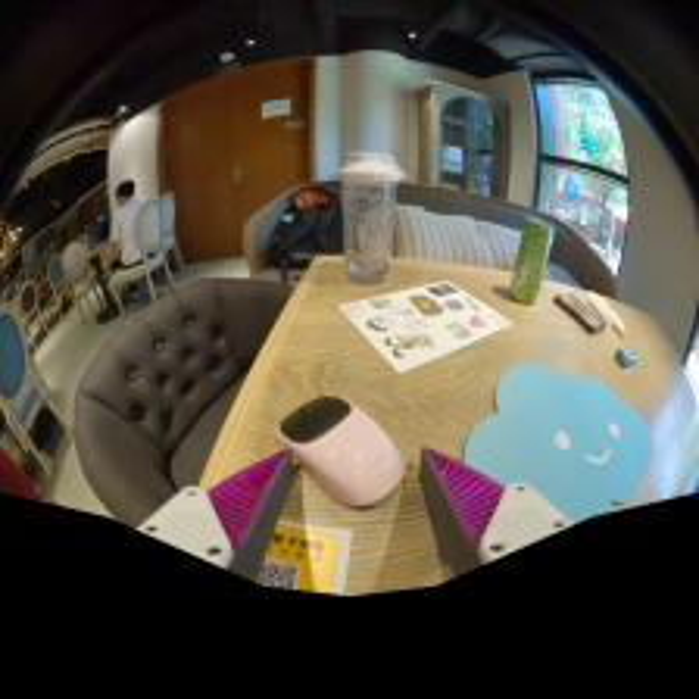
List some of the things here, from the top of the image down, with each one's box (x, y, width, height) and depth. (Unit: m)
1. clear plastic tumbler: [340, 153, 66, 131], 0.332 m
2. black backpack: [265, 187, 78, 91], 1.153 m
3. striped cushion: [396, 206, 97, 62], 1.089 m
4. green can: [512, 218, 40, 85], 0.374 m
5. brown tufted armchair: [75, 278, 218, 249], 0.435 m
6. white sticker sheet: [340, 281, 172, 93], 0.345 m
7. pink computer mouse: [278, 396, 128, 110], 0.163 m
8. yellow QR code card: [259, 521, 94, 72], 0.137 m

